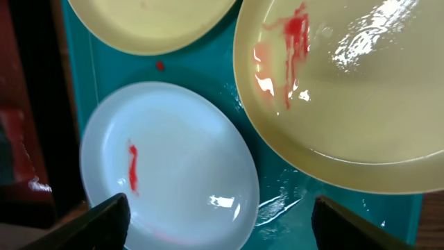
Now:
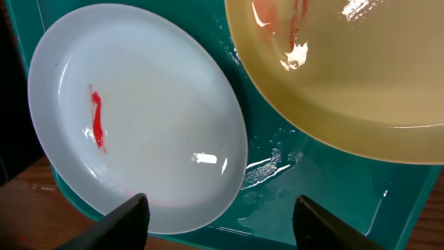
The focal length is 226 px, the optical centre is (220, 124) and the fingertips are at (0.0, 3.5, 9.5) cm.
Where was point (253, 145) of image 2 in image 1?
[264, 185]
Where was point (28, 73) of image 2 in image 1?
[82, 132]
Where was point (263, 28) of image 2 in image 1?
[265, 93]
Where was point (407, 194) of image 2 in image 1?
[400, 223]
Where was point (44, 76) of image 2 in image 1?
[95, 134]
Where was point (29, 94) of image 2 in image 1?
[83, 148]
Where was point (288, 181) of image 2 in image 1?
[296, 216]
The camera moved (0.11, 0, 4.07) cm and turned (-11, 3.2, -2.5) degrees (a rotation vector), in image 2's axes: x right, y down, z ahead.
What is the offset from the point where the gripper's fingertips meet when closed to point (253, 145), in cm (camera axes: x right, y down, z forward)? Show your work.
Same point in image 1: (264, 185)
Lens distortion: small
Corrected for the turn = (264, 185) rotated by (11, -3.2, 2.5) degrees = (248, 141)
Shift in x = 248 − 253 = -5 px, too small to triangulate
Depth by eye ≈ 17.2 cm
Right of the camera = (x − centre x) × depth / focal length = (253 − 220) × 17.2 / 226 = 2.5 cm
Down from the camera = (y − centre y) × depth / focal length = (145 − 124) × 17.2 / 226 = 1.6 cm
From the fingertips = (right, down, depth) − fingertips = (2.5, 1.6, 17.2) − (0.0, 3.5, 9.5) = (2.5, -1.9, 7.7) cm
Between the fingers? no
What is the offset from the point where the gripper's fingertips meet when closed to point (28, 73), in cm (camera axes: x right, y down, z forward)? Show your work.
Same point in image 1: (82, 132)
Lens distortion: small
Corrected for the turn = (82, 132) rotated by (11, -3.2, 2.5) degrees = (63, 81)
Shift in x = 63 − 28 = 35 px
Pixels from centre = 63 − 220 = -157 px
Depth = (focal length × move right − pixels from centre × move ahead) / shift = (226 × 0.11 − (-157) × 4.07) / 35 = (24.86 − (-638.99)) / 35 = 663.85 / 35 = 19.0 cm
Right of the camera ≈ -16.4 cm
Down from the camera ≈ -4.3 cm
From the fingertips = (right, down, depth) − fingertips = (-16.4, -4.3, 19.0) − (0.0, 3.5, 9.5) = (-16.4, -7.8, 9.5) cm
Between the fingers? no
